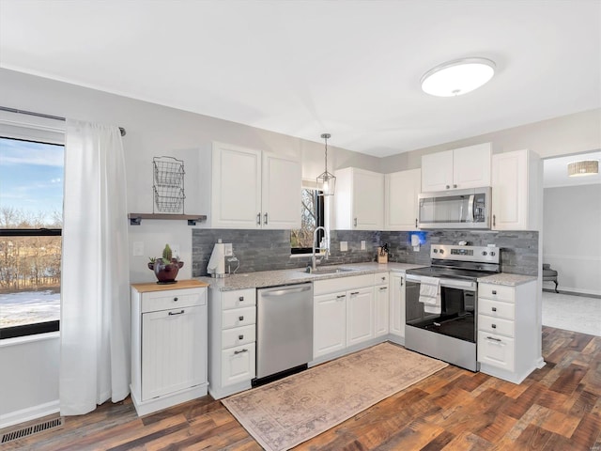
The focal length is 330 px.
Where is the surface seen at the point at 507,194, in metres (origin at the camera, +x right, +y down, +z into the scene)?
(2.02, -0.30, 3.18)

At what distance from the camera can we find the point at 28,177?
2434mm

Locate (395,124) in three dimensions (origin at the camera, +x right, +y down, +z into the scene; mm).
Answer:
(981, -1039, 3352)

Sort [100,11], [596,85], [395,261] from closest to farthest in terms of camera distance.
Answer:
[100,11], [596,85], [395,261]

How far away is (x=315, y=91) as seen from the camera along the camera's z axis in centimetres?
258

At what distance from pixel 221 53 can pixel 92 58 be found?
86 centimetres

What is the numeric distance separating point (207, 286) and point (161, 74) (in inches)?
63.6

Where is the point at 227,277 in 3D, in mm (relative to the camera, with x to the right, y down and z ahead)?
(-677, 485, 3031)

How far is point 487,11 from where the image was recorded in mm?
1623

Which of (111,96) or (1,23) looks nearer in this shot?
(1,23)

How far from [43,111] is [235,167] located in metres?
1.45

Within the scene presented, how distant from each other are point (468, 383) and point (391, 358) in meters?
0.75

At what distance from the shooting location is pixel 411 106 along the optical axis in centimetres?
288

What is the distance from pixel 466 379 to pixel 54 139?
3985 mm

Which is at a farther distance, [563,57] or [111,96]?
[111,96]

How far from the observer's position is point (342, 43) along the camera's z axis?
6.31 feet

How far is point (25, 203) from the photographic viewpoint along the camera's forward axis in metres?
2.42

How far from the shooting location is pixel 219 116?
3.17m

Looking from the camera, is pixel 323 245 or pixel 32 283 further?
pixel 323 245

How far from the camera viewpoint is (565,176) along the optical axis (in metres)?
6.19

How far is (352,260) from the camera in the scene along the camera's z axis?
173 inches

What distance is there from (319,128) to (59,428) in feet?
10.8

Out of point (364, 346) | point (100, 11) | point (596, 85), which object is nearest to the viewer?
point (100, 11)
